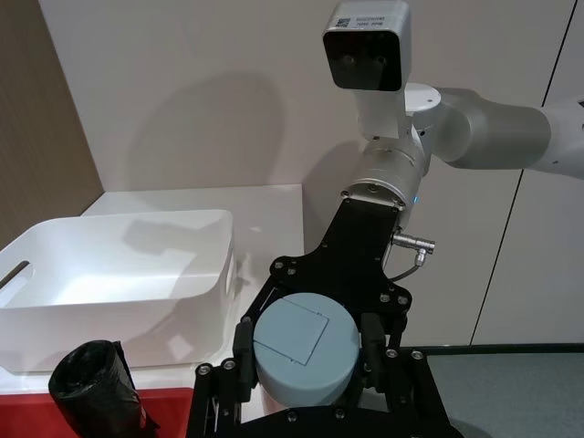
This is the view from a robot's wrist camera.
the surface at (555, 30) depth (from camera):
27.3 inches
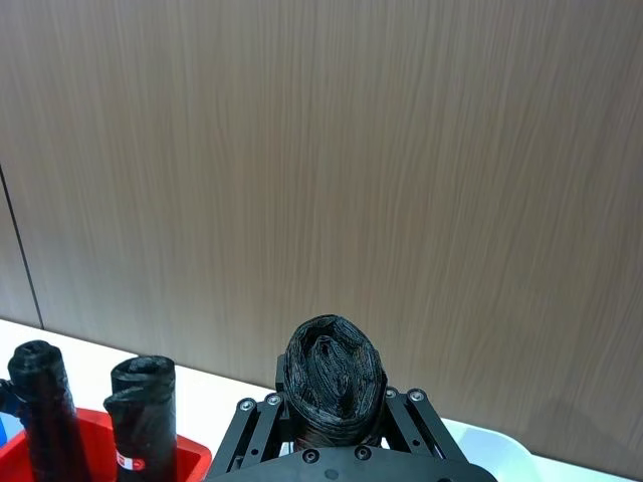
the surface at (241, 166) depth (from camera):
16.3 inches
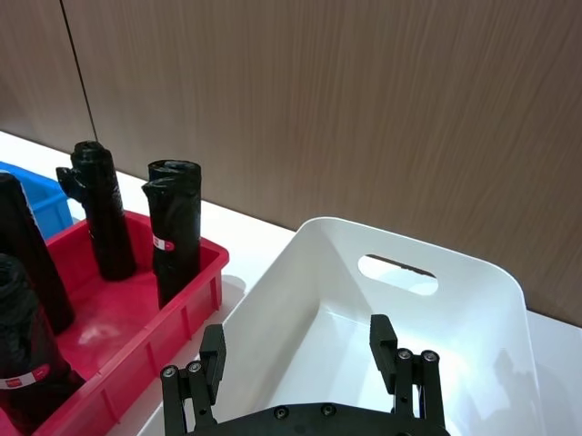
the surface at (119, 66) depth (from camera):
20.9 inches
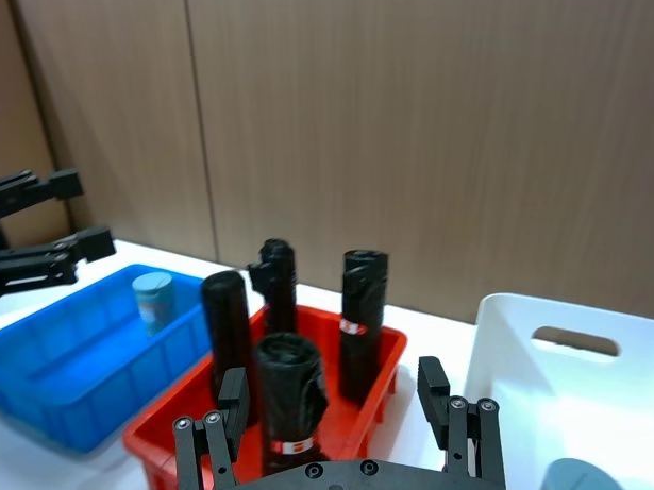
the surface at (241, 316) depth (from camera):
14.9 inches
